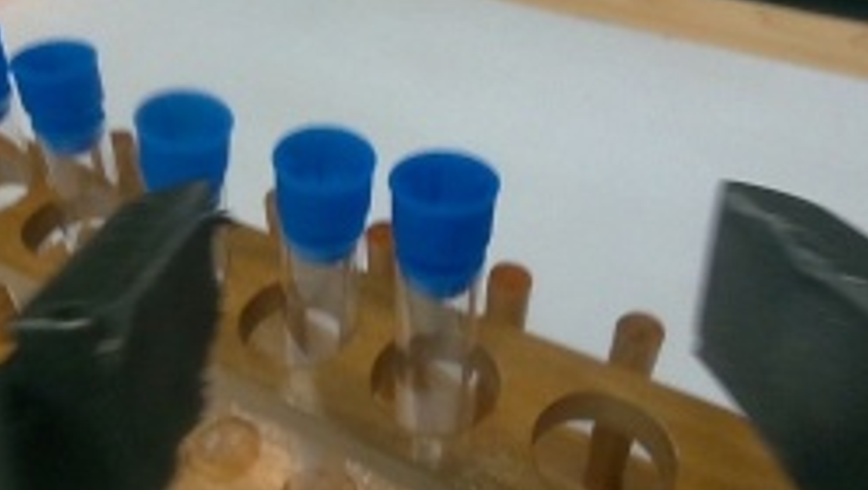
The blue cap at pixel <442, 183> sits 12 centimetres from the camera.
